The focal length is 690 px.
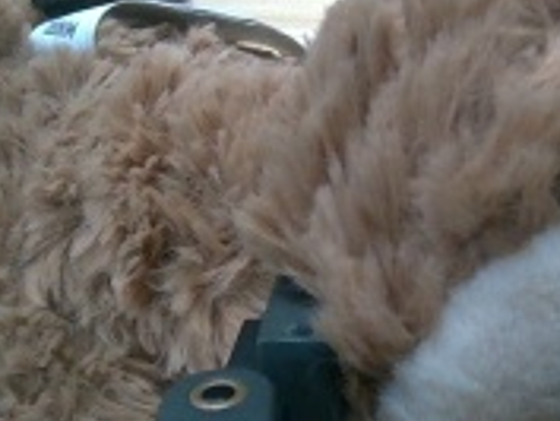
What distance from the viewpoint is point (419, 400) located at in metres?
0.078

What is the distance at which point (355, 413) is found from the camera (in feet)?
0.274

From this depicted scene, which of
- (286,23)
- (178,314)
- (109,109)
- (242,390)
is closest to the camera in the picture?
(242,390)

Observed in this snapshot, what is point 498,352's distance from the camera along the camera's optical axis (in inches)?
2.94

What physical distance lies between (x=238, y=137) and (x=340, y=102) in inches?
1.17

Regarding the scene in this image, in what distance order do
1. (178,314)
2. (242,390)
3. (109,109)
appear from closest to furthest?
1. (242,390)
2. (178,314)
3. (109,109)

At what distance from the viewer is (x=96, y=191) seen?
12.1 centimetres

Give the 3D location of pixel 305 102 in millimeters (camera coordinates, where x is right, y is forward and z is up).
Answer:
(4, 90, 14)

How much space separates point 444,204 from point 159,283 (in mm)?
55

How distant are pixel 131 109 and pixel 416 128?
67 mm

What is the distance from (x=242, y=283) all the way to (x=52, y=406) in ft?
0.132

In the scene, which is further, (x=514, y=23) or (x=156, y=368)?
(x=156, y=368)

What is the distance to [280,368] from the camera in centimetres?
7.7

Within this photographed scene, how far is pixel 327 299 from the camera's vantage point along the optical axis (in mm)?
81

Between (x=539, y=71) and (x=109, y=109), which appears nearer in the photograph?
(x=539, y=71)

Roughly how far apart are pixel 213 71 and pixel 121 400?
60 millimetres

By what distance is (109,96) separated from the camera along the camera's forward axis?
135 mm

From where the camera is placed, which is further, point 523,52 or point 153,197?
point 153,197

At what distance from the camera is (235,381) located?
0.073m

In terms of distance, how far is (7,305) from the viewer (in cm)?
12.1

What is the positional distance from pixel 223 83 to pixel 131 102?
0.061 feet

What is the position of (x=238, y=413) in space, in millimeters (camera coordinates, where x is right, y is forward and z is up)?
(-4, 68, -20)

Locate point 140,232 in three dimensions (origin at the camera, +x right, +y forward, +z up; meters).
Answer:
(-0.021, 0.114, -0.004)
